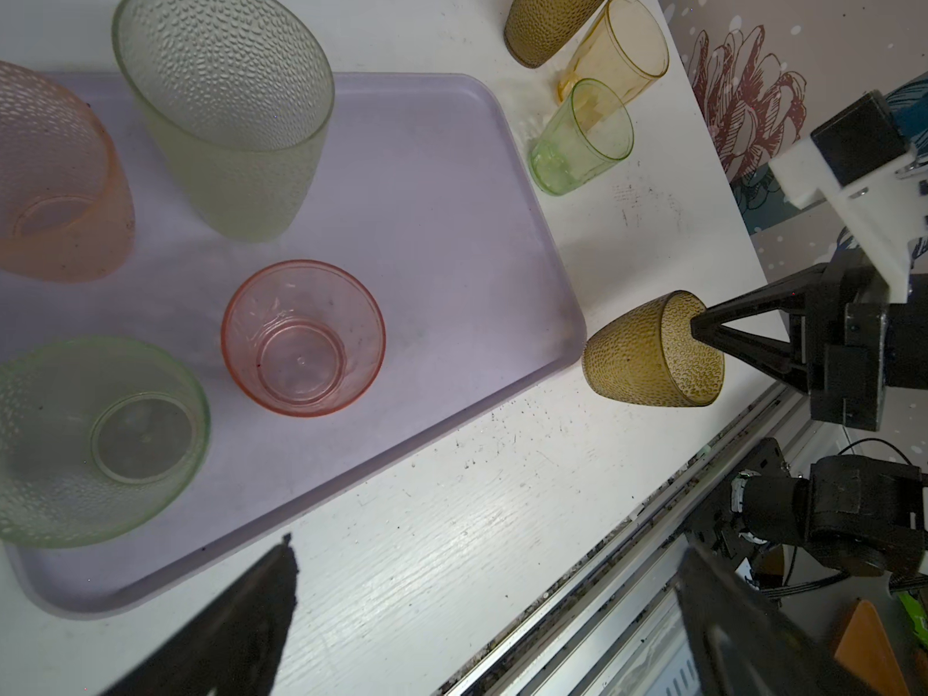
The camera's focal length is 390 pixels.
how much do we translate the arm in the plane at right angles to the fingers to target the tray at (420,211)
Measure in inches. 1.9 to the left / 1.2 up
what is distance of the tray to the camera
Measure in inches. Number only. 12.7
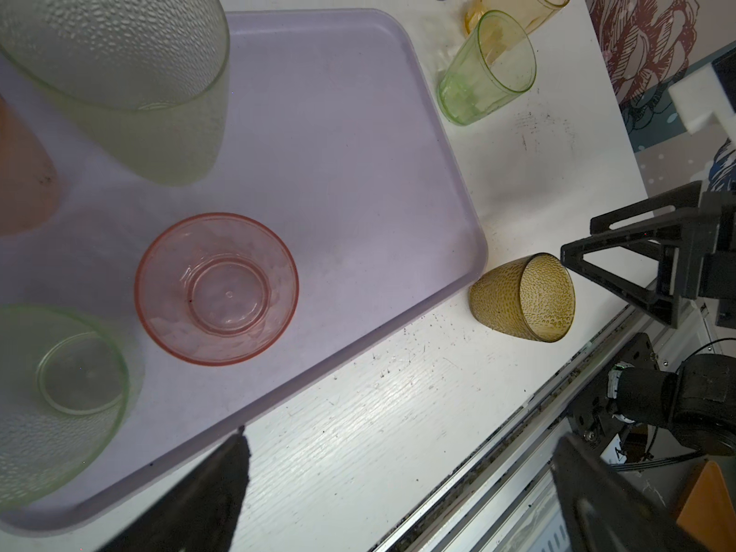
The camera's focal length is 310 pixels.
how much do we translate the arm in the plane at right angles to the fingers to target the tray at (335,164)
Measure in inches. 2.1 to the left / 1.6 up
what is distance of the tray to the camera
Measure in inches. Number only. 10.9
